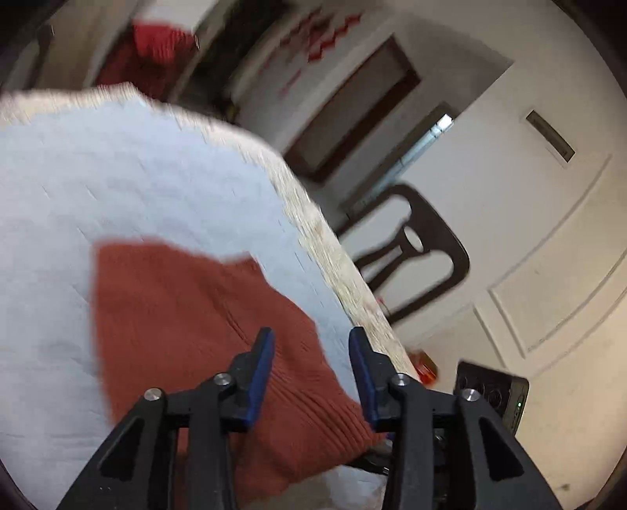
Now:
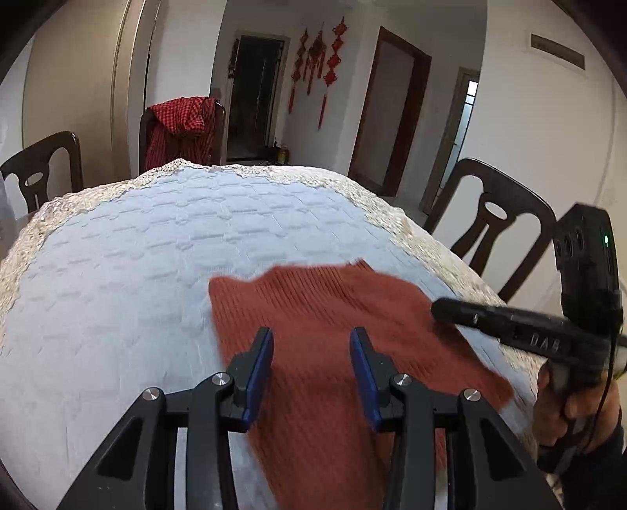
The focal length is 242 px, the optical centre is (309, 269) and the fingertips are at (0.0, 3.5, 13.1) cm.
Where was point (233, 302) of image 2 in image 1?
[115, 272]
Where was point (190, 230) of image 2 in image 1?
[108, 172]
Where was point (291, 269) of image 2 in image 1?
[176, 251]
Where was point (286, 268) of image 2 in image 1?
[172, 249]
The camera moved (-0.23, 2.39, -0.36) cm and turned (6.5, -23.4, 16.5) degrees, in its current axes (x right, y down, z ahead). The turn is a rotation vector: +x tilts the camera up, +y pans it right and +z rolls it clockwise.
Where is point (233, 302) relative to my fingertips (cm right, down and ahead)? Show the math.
Match in image 1: (115, 272)
Lens distortion: too large to triangulate
Depth by eye ≈ 17.3 cm
Right of the camera ≈ -5.7 cm
Down from the camera ≈ 2.4 cm
From the fingertips = (right, down, depth) - fingertips = (-5.7, 2.4, 17.3) - (0.0, 3.5, 13.1) = (-5.7, -1.1, 4.2) cm
Would the fingertips close on that exact spot? no
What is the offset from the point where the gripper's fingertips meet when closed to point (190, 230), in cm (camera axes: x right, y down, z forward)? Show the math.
Match in image 1: (108, 172)
Lens distortion: too large to triangulate
Depth by eye ≈ 28.9 cm
Right of the camera ≈ -15.8 cm
Down from the camera ≈ -5.2 cm
From the fingertips = (right, down, depth) - fingertips = (-15.8, -5.2, 28.9) - (0.0, 3.5, 13.1) = (-15.8, -8.7, 15.8) cm
Would the fingertips close on that exact spot? no
